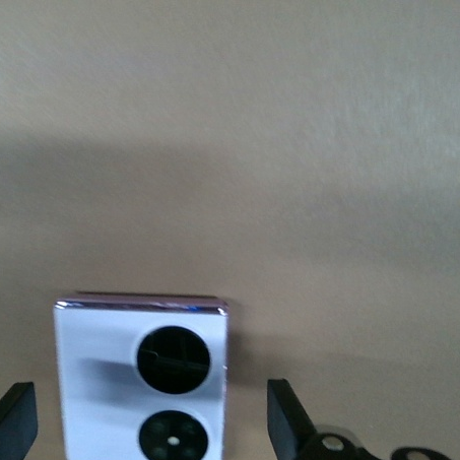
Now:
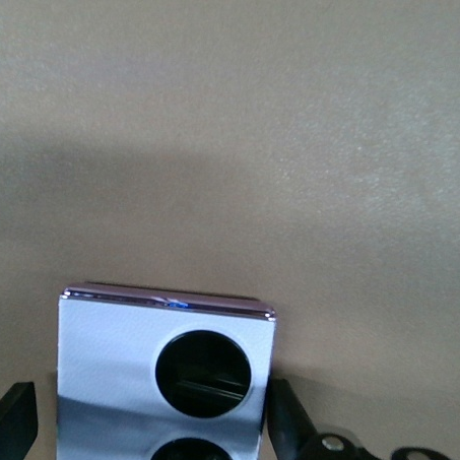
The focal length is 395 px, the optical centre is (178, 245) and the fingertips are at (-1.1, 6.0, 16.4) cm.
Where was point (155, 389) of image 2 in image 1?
[136, 374]
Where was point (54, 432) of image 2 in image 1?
[59, 414]
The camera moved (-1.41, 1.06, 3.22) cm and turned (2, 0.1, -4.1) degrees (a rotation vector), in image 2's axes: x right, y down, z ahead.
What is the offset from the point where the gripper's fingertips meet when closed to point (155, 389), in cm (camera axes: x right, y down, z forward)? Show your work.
Match in image 1: (136, 374)
Lens distortion: small
Corrected for the turn = (136, 374) rotated by (-2, -0.1, 4.1) degrees = (125, 386)
Shift in x = 125 - 155 = -30 px
Pixels from centre = 125 - 178 = -53 px
Depth = (focal length * move right - pixels from centre * move ahead) / shift = (395 * (-1.41) - (-53) * 3.22) / (-30) = (-556.95 - (-170.66)) / (-30) = -386.29 / (-30) = 12.9 cm
Right of the camera = (x - centre x) * depth / focal length = (155 - 178) * 12.9 / 395 = -0.8 cm
Down from the camera = (y - centre y) * depth / focal length = (389 - 245) * 12.9 / 395 = 4.7 cm
From the fingertips = (right, down, depth) - fingertips = (-0.8, 4.7, 12.9) - (-1.1, 6.0, 16.4) = (0.3, -1.3, -3.5) cm
Between the fingers? maybe
